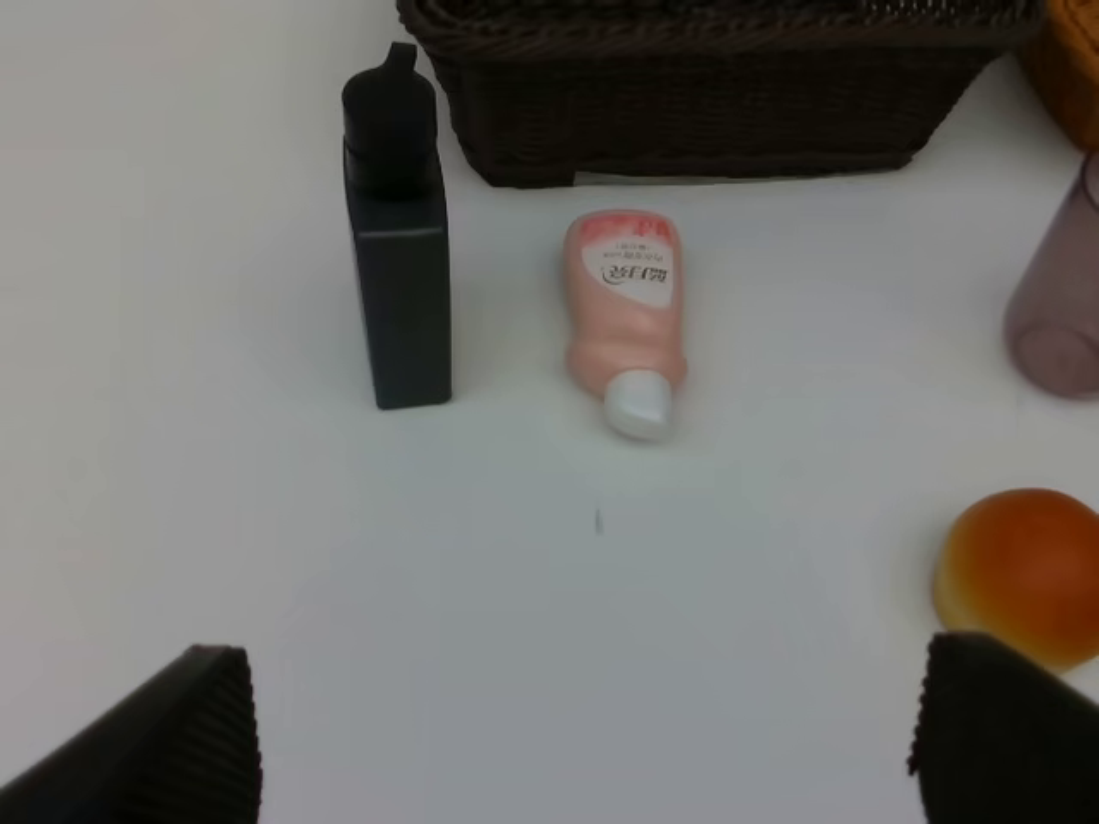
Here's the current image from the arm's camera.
If a scanner read the photo column by column starting from the left, which would it reach first: the pink tube or the pump bottle @ 399,258?
Options: the pump bottle | the pink tube
the pump bottle

Packing a shelf left to right in the order shown in the photo, does the pump bottle @ 399,258 go in before or after the pink tube?
Options: after | before
before

